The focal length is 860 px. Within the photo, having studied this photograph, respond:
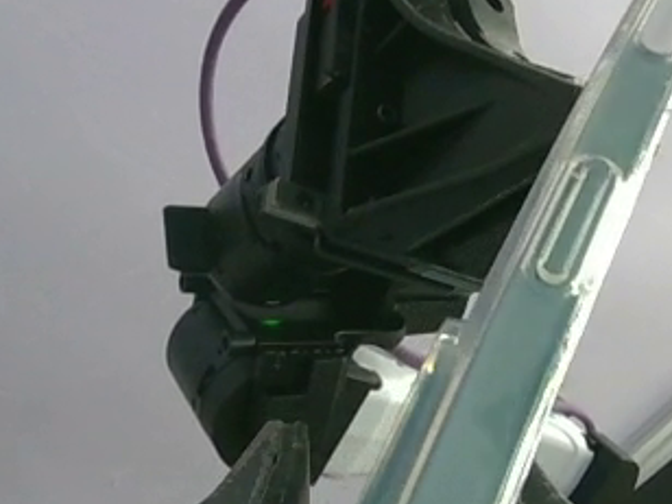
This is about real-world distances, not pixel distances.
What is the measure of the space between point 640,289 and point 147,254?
0.477m

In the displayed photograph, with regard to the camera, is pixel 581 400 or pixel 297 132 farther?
pixel 581 400

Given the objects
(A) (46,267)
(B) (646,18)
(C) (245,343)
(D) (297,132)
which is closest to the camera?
(B) (646,18)

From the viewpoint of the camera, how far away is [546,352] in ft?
0.310

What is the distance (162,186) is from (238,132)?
7.8 cm

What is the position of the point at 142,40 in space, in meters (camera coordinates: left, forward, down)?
(0.151, 0.711, -0.165)

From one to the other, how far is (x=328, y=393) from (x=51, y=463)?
0.491 m

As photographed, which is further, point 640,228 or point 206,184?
point 640,228

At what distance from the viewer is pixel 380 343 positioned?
1.184ft

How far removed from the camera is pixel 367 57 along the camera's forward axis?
10.44 inches

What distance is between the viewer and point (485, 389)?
9.2cm

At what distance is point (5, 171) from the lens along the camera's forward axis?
70.6 cm

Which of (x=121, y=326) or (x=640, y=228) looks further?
(x=640, y=228)

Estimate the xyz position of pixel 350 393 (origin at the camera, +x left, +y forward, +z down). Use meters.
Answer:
(-0.006, 0.348, 0.058)

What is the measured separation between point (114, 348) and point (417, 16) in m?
0.551

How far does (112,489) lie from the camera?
76.6 cm

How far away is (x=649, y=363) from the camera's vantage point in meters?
0.865

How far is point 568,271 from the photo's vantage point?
100mm

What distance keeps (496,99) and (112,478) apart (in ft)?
2.085

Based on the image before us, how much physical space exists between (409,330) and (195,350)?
0.105 metres

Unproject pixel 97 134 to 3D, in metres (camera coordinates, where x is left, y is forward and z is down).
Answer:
(0.190, 0.716, -0.093)

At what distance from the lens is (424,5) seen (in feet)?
0.860

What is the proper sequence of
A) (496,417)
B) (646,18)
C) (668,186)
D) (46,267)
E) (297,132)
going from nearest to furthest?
1. (496,417)
2. (646,18)
3. (297,132)
4. (46,267)
5. (668,186)
